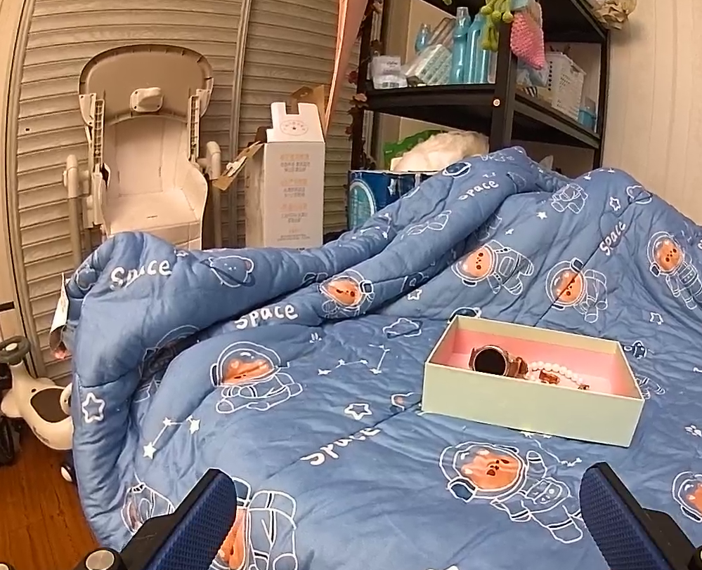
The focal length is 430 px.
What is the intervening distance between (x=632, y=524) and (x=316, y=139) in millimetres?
789

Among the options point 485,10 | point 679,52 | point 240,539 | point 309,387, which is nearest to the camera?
point 240,539

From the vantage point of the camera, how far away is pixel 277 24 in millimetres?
1571

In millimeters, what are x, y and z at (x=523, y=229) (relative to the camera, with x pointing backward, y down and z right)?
(-591, -86, 247)

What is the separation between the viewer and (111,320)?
38.2 cm

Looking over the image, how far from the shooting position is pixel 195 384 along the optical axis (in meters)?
0.376

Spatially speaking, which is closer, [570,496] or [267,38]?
[570,496]

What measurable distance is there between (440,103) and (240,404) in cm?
92.1

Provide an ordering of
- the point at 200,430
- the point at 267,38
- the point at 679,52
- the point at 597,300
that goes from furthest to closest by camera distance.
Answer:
the point at 267,38
the point at 679,52
the point at 597,300
the point at 200,430

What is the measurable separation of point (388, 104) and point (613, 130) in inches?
34.87

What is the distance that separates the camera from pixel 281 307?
50.1 cm

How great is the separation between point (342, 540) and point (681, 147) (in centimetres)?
160.4

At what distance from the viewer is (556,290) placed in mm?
578

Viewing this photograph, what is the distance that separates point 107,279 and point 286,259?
22.0cm

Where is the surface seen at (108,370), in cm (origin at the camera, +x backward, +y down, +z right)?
(-36.2, 7.2, -23.5)

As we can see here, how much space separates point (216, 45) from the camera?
1.418 meters

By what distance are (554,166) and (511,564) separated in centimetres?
162.7

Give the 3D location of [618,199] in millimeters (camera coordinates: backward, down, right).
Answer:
(-591, -152, 420)

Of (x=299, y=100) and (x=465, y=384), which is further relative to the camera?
(x=299, y=100)

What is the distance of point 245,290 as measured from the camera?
0.481 m

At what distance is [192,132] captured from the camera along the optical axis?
4.406ft

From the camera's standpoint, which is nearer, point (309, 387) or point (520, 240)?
point (309, 387)

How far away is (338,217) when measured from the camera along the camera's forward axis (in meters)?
1.814
